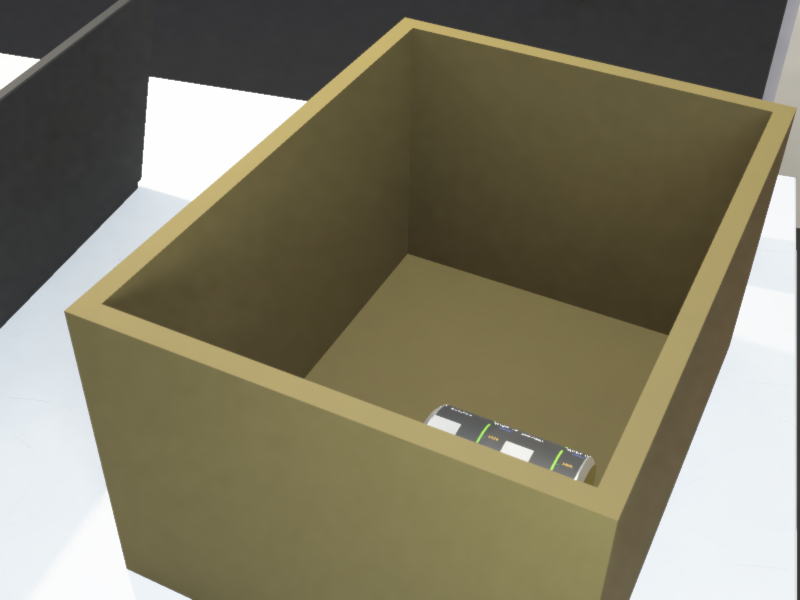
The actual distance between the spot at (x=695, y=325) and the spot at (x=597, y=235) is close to 305 mm.
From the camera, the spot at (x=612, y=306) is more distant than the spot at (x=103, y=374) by 313 mm.
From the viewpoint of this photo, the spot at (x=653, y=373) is 530 mm away.
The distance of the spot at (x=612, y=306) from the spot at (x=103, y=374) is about 460 mm.
